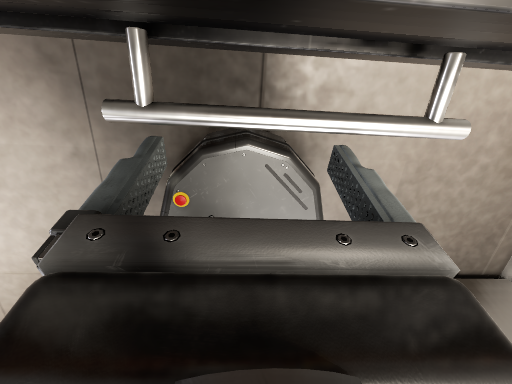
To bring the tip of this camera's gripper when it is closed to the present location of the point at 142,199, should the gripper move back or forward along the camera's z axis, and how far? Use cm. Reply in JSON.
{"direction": "back", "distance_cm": 4.1}

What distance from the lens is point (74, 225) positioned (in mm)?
71

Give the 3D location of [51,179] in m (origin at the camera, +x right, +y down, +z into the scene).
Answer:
(-0.786, -0.048, 0.954)

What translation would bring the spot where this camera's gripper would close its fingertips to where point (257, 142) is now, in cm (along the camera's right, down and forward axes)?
(0.8, -11.2, 52.5)

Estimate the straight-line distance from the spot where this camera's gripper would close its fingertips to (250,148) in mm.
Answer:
527

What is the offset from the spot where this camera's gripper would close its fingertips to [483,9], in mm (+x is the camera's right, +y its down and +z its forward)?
(61, -21, -100)

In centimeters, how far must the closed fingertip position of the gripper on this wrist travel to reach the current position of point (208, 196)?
58.7

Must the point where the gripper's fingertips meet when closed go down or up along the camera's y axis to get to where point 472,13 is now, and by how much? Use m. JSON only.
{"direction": "up", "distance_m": 0.022}

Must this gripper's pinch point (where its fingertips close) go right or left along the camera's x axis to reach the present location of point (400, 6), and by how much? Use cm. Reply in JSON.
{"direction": "right", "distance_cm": 4.0}

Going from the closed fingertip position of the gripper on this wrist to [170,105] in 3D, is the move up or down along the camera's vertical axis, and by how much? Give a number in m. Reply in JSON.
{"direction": "up", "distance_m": 0.020}

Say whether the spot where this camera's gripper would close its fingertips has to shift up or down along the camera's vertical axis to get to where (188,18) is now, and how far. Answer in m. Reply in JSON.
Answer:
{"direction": "up", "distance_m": 0.064}

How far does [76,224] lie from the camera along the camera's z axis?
0.235 feet

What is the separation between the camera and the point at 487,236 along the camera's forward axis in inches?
46.40

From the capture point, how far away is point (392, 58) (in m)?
0.17

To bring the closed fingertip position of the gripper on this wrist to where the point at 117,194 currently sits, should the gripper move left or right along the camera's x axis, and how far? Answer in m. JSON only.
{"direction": "left", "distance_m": 0.054}

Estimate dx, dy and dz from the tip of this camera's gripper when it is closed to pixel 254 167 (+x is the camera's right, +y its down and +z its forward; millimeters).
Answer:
(0, -45, 541)

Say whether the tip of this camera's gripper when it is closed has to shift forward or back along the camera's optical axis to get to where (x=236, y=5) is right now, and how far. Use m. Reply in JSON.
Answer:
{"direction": "back", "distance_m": 0.092}

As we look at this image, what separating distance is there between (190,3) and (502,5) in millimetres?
81
